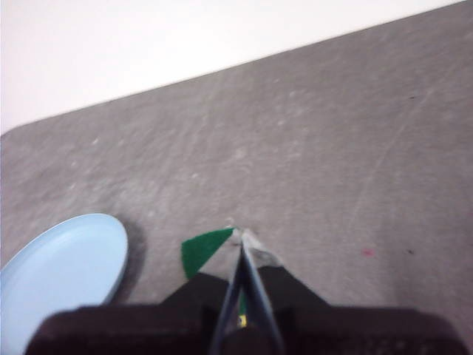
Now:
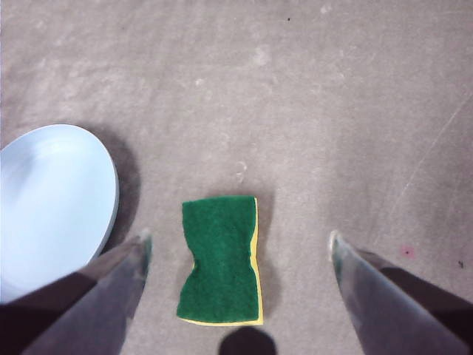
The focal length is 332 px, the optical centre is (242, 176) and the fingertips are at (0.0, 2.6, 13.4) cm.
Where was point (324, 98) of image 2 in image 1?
[287, 168]
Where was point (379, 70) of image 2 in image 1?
[323, 146]
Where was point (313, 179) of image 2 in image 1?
[286, 218]
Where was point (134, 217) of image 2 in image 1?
[140, 275]
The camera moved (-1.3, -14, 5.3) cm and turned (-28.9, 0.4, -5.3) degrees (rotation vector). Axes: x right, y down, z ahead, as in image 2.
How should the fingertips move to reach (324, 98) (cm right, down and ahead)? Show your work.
In image 1: (287, 168)
Lens distortion: small
With the camera's turn undone = (287, 168) rotated by (28.9, -0.4, 5.3) degrees = (301, -12)
Shift in y = -12 - 98 = -110 px
Pixels from centre = -12 - 176 = -188 px
Depth = (focal length × move down - pixels from centre × move ahead) / shift = (332 × (-14) - (-188) × 5.3) / (-110) = (-4648 - (-996.4)) / (-110) = -3651.6 / (-110) = 33.2 cm
Right of the camera = (x - centre x) × depth / focal length = (324 - 242) × 33.2 / 332 = 8.2 cm
Down from the camera = (y - centre y) × depth / focal length = (98 - 176) × 33.2 / 332 = -7.8 cm
From the fingertips = (right, down, depth) - fingertips = (8.2, -7.8, 33.2) - (0.0, 2.6, 13.4) = (8.2, -10.4, 19.8) cm
If I closed now, would that point be between the fingertips? no
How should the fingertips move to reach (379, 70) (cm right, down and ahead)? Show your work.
In image 1: (323, 146)
Lens distortion: small
With the camera's turn undone = (323, 146) rotated by (28.9, -0.4, 5.3) degrees = (348, -38)
Shift in y = -38 - 70 = -108 px
Pixels from centre = -38 - 176 = -214 px
Depth = (focal length × move down - pixels from centre × move ahead) / shift = (332 × (-14) - (-214) × 5.3) / (-108) = (-4648 - (-1134.2)) / (-108) = -3513.8 / (-108) = 32.5 cm
Right of the camera ≈ 13.3 cm
Down from the camera ≈ -10.3 cm
From the fingertips = (right, down, depth) - fingertips = (13.3, -10.3, 32.5) - (0.0, 2.6, 13.4) = (13.3, -12.9, 19.1) cm
If I closed now, would that point be between the fingertips? no
